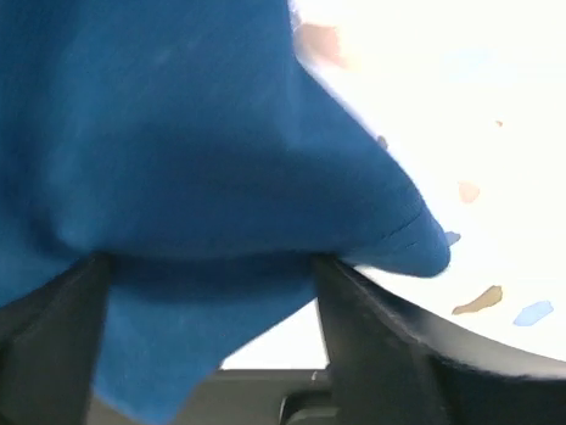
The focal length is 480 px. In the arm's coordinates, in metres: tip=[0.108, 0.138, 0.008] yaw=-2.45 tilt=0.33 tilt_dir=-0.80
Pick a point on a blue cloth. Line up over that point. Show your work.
Blue cloth: pixel (55, 84)
Where the gripper would land: (210, 264)
Gap right in the image ≈ -0.034 m
Gap up in the image ≈ 0.061 m
Image right, in the arm's axes = (cos(yaw), sin(yaw)) = (cos(-2.45), sin(-2.45)) = (-0.770, -0.638)
Image up, in the arm's axes = (-sin(yaw), cos(yaw)) = (0.638, -0.770)
Move = gap right * image right + gap up * image up = -0.034 * (-0.770, -0.638) + 0.061 * (0.638, -0.770) = (0.065, -0.025) m
Target = tip + move = (0.108, 0.138) + (0.065, -0.025) = (0.173, 0.113) m
Distance to move = sqrt(0.065^2 + (-0.025)^2) = 0.070 m
Lined up to begin with (within 0.02 m)? 0.070 >= 0.02, so no
